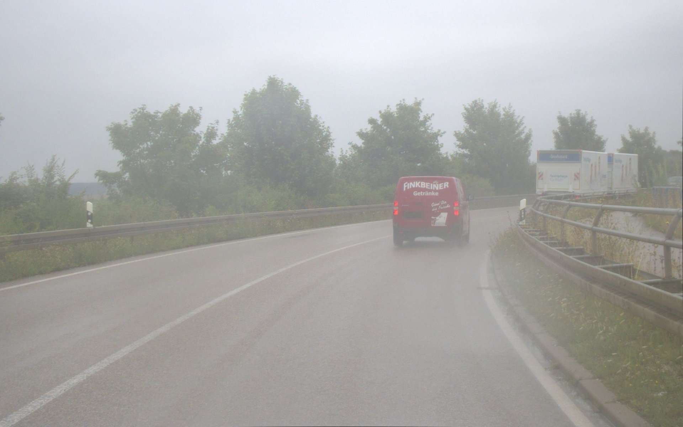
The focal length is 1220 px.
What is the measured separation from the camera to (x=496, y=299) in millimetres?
17311

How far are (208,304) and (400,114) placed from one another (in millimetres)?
60419

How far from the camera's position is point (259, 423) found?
8061 millimetres

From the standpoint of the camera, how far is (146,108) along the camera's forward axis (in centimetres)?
4473

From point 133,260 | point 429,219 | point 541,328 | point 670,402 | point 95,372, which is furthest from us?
point 429,219

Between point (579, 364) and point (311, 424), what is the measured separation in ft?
10.3

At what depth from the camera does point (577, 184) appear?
67.2 metres

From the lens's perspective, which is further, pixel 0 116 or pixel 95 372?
pixel 0 116

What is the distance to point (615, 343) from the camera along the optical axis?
33.3 feet

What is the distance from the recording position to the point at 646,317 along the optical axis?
393 inches

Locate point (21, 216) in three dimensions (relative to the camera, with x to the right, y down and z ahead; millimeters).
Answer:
(-8194, 177, 31443)

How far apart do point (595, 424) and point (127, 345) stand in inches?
211

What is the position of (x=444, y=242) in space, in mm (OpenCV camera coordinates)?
(2740, 872, 31851)

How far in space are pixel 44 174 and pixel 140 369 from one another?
3110cm

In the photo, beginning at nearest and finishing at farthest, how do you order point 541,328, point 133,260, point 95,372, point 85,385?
point 85,385, point 95,372, point 541,328, point 133,260

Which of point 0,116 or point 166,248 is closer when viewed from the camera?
point 0,116

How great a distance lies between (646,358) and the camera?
959cm

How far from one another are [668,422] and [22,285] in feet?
45.1

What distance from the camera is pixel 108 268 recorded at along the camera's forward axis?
23238mm

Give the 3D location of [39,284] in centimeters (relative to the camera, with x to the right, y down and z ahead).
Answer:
(-473, 119, 1925)

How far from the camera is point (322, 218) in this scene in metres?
49.7

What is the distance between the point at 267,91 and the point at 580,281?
45.0 meters

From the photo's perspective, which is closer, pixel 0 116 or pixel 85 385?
pixel 85 385
